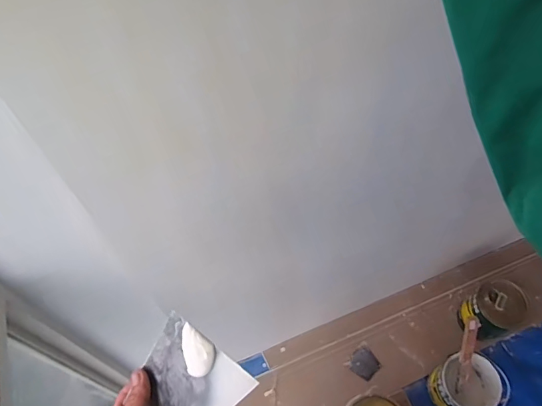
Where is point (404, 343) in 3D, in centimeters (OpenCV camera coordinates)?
(47.6, 50.1, 151.3)

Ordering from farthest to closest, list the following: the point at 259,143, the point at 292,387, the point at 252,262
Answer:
the point at 292,387 > the point at 252,262 > the point at 259,143

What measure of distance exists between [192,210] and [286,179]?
0.164 m

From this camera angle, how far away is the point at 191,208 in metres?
0.712

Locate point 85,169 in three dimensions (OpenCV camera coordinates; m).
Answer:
(-0.236, -0.043, 0.555)

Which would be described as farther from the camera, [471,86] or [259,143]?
[259,143]

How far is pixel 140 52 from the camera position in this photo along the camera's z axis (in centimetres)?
48.2

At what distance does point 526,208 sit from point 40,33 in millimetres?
447

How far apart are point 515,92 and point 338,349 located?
1455 millimetres

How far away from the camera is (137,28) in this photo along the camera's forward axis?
0.466 meters

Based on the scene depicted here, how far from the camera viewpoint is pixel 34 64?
1.437ft

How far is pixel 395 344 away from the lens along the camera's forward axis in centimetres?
151.1

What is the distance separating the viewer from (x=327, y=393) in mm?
1459

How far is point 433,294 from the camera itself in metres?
1.567

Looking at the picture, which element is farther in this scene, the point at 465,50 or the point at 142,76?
the point at 142,76

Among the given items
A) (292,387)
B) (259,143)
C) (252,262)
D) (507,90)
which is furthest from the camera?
(292,387)

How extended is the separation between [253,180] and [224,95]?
173mm

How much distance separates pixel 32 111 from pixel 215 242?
418mm

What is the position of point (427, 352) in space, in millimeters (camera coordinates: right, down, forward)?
(556, 529, 1496)

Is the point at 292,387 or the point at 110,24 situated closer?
the point at 110,24

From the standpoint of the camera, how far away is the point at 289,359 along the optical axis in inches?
59.10

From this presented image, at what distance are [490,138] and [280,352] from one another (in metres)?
1.428

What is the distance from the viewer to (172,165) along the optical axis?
2.003 feet
